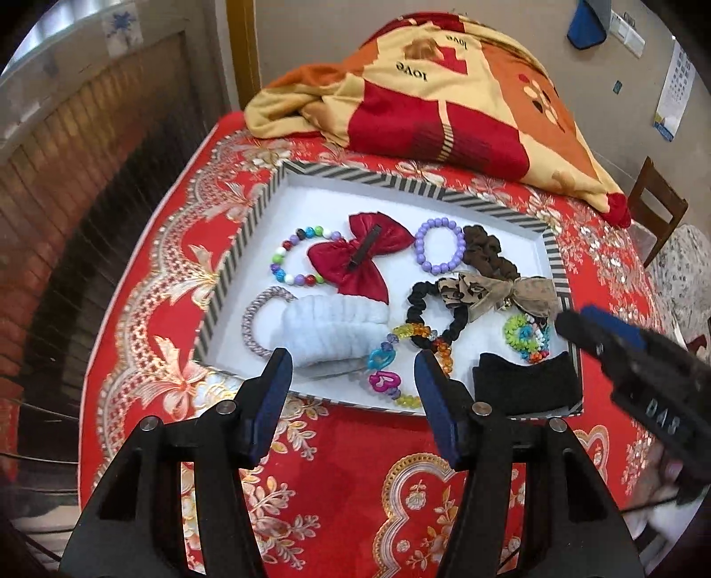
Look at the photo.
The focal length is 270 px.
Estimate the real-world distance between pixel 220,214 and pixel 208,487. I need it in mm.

292 millimeters.

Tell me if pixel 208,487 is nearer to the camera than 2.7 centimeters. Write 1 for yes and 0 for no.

0

